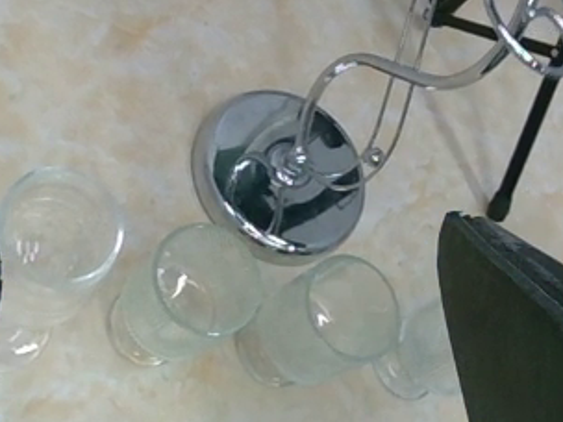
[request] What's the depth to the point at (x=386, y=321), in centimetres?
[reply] Somewhere near 51 centimetres.
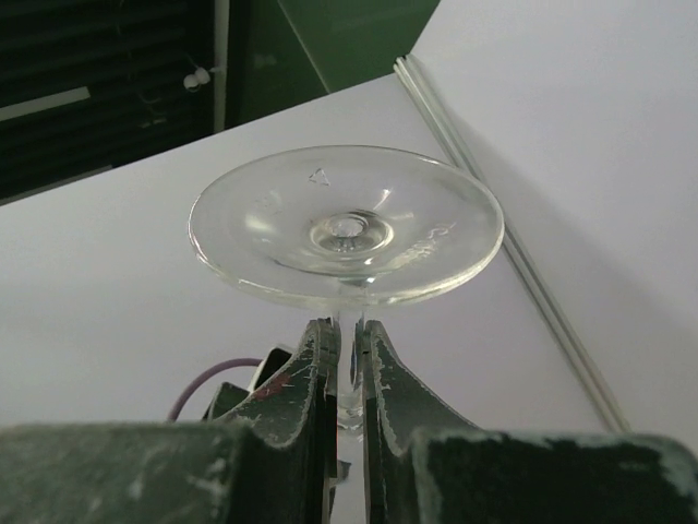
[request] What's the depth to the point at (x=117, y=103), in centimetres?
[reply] Somewhere near 223 centimetres.
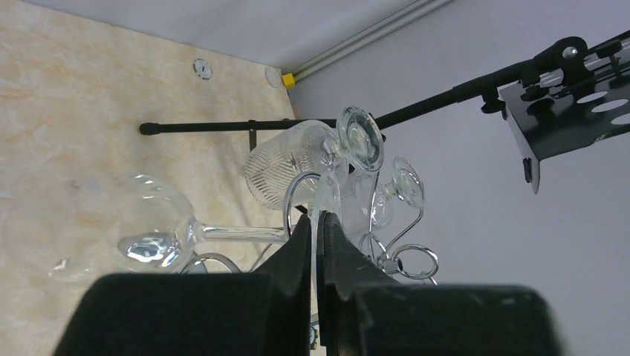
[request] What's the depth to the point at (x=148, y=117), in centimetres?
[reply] Somewhere near 48 centimetres.
